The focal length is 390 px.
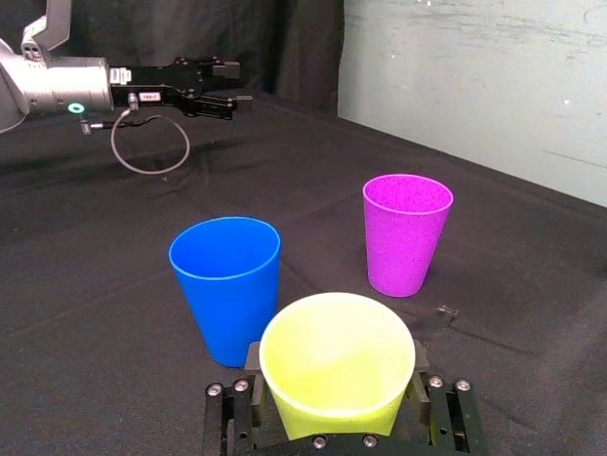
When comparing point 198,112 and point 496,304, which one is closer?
point 496,304

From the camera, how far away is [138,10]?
76.0 cm

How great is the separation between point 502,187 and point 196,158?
40.9 centimetres

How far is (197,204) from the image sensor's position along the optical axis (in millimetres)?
438

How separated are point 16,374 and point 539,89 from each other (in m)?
0.800

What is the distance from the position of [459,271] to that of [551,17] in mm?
548

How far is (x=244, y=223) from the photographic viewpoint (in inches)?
9.84

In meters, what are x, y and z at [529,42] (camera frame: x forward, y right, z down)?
(0.652, 0.389, -0.319)

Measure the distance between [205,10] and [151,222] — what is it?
593mm

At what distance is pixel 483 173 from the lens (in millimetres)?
493

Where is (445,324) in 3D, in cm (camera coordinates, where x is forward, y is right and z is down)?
(27.4, 10.3, 7.0)

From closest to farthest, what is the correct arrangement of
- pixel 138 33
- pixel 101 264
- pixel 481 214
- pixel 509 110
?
pixel 101 264 < pixel 481 214 < pixel 509 110 < pixel 138 33

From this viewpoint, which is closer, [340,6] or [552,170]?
[552,170]

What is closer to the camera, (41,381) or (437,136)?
(41,381)

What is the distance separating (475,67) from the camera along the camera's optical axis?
0.743 meters

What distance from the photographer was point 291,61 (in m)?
0.959

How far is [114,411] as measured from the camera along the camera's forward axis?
0.223 meters

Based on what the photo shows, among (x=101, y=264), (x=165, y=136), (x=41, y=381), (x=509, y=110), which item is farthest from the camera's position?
(x=509, y=110)

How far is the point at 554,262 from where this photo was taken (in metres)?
0.334

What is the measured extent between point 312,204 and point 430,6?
608mm

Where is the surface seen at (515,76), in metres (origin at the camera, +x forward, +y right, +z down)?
(0.687, 0.384, -0.274)

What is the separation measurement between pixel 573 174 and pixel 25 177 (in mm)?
851

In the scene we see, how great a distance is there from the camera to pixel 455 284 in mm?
312
